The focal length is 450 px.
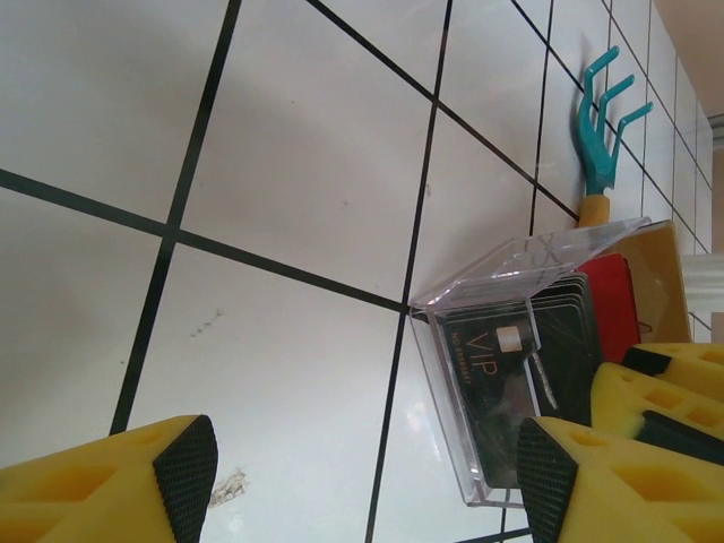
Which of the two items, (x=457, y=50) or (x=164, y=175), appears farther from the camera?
(x=457, y=50)

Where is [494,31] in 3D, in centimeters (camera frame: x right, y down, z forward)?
(7.6, -13.6, 24.9)

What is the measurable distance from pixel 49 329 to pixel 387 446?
126mm

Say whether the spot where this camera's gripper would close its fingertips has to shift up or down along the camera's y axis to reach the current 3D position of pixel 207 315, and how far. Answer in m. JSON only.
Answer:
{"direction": "up", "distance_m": 0.022}

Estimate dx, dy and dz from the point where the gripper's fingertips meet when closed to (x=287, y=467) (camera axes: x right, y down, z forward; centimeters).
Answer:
(-2.5, 3.0, 5.5)

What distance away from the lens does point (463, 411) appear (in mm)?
200

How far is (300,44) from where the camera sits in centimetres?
15.9

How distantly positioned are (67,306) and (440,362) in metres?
0.145

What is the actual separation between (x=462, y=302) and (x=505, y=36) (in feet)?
0.550

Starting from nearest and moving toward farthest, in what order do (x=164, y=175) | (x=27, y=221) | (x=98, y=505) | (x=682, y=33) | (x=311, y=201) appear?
(x=98, y=505) → (x=27, y=221) → (x=164, y=175) → (x=311, y=201) → (x=682, y=33)

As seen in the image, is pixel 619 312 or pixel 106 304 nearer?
pixel 106 304

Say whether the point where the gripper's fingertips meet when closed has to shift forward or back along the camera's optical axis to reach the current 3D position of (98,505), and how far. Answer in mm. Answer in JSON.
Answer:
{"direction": "back", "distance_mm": 35}

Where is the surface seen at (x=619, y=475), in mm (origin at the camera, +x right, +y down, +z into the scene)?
(40, 31, 67)

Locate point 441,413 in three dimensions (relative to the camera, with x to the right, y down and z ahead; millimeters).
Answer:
(37, 64, 204)

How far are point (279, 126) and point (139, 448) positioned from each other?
0.365ft

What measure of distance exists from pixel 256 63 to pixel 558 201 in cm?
22.1

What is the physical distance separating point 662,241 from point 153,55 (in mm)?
231

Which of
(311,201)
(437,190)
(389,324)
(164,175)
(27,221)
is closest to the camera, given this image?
(27,221)

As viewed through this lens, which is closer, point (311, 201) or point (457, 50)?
point (311, 201)

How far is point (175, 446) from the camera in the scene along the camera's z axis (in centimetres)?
7.7

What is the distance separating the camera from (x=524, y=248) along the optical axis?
237mm

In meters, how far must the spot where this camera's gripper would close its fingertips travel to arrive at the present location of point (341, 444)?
0.076

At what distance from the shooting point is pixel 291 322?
0.152m

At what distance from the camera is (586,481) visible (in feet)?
0.219

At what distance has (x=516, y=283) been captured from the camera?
191 millimetres

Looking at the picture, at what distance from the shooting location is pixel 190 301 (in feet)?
0.424

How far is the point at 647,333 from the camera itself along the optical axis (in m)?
0.229
